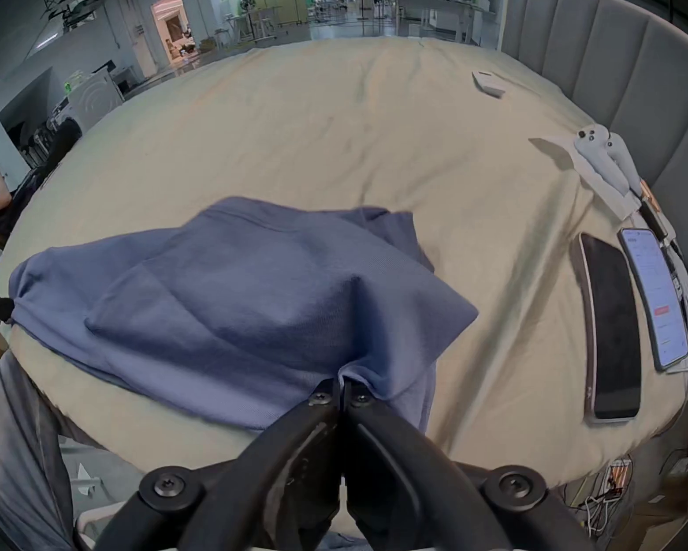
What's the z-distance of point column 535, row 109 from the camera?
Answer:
11.3 inches
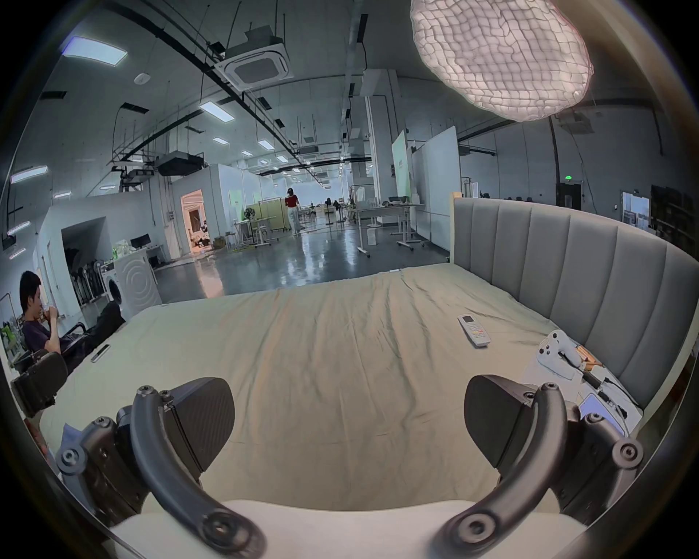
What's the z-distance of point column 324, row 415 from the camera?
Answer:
13.6 inches
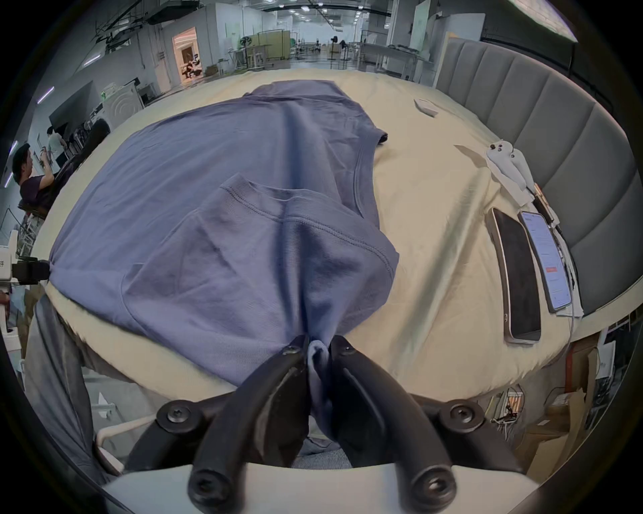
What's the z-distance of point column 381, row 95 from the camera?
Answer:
14.0 inches
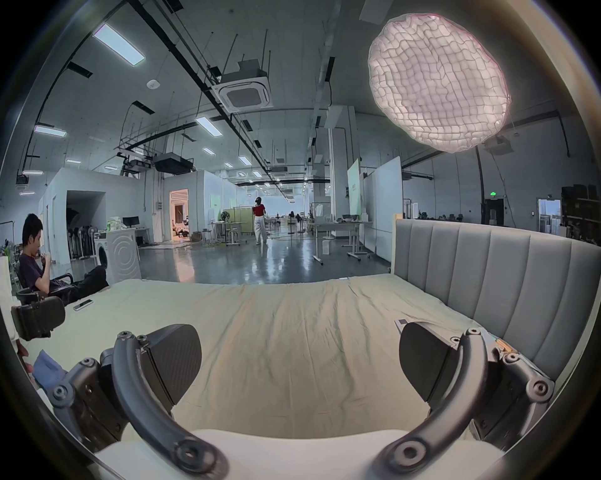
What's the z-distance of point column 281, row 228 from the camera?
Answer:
272.3 inches
